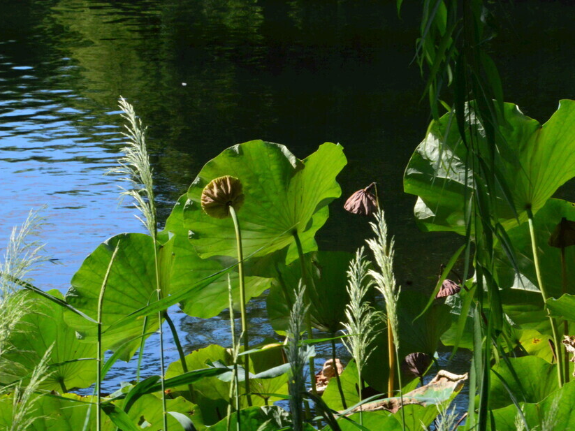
Please tell me the depth of the lotus leaf at 267,199 as seen from the camera.
[A] 2.55 m [B] 0.75 m [C] 1.39 m
-> A
Relative to the camera, is the point at 455,217 farther off than the point at 482,224?
[A] Yes [B] No
-> A
how far is it the lotus leaf at 267,199 to the lotus seed pod at 222,197
[A] 0.04 m [B] 0.35 m [C] 0.09 m [D] 0.17 m
-> D
How far is the point at 455,217 away from the point at 271,202?
[A] 0.39 m [B] 0.14 m [C] 0.24 m
-> A
I'd like to know the distance between the point at 482,224 and the point at 238,163.
[A] 1.68 m [B] 1.01 m [C] 2.77 m
-> B
I need to know: is the lotus seed pod at 222,197 over 5 m from the camera?
[A] No [B] Yes
-> A
what is distance of the point at 271,202 to the camera
[A] 4.51 m [B] 1.44 m [C] 2.55 m [D] 7.98 m
-> C
More than 6 m between the camera and the point at 238,163?
[A] Yes [B] No
-> B
